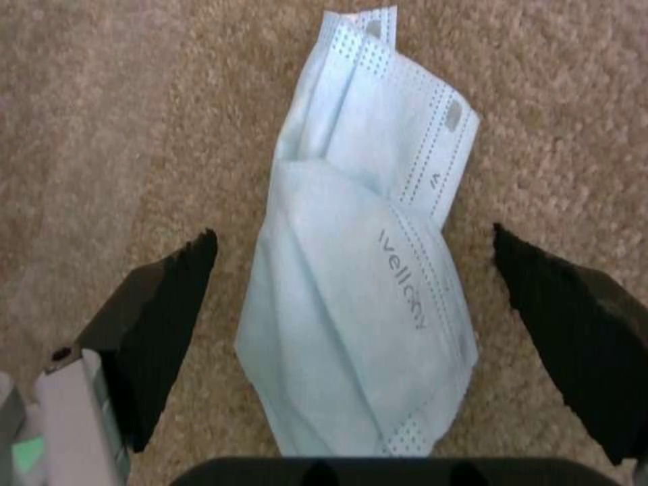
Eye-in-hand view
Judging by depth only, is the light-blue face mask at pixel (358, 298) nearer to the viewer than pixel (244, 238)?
yes
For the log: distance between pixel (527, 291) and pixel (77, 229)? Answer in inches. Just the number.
7.2
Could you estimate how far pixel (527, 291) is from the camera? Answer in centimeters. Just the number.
9.8
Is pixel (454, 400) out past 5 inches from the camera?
no
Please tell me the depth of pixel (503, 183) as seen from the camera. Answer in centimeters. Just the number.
11.2
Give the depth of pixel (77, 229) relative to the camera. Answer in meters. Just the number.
0.148
